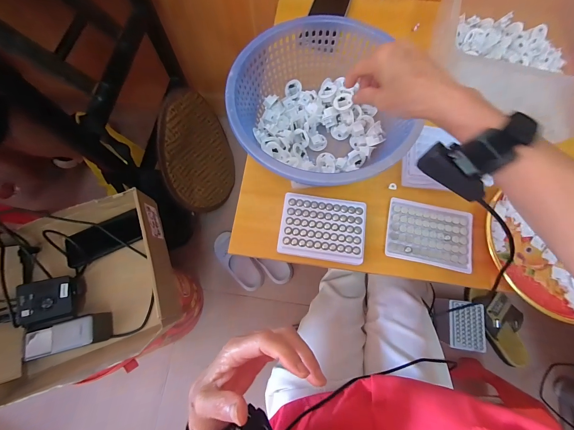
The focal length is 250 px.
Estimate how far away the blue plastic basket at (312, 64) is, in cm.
40.5
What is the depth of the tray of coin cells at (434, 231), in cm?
40.0
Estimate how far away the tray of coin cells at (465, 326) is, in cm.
73.0
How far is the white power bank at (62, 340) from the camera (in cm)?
47.2
